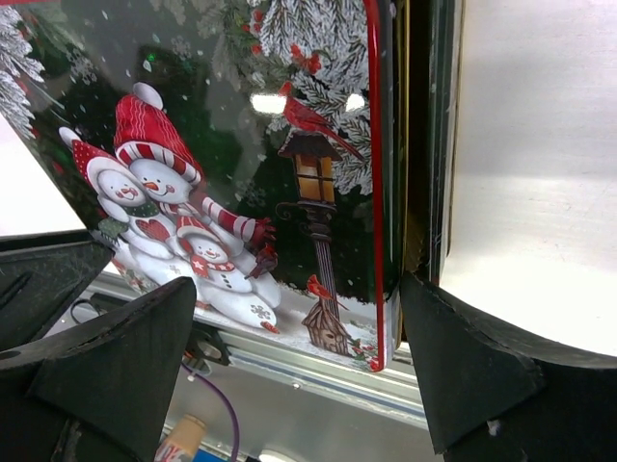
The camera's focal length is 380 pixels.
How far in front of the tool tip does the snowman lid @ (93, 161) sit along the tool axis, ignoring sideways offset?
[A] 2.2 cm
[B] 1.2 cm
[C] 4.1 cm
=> [C]
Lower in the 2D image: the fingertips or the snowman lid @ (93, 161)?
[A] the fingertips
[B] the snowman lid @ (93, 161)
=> [A]
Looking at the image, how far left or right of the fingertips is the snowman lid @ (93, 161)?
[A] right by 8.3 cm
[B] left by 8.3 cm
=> [B]
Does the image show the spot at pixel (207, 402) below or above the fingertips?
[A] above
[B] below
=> [B]
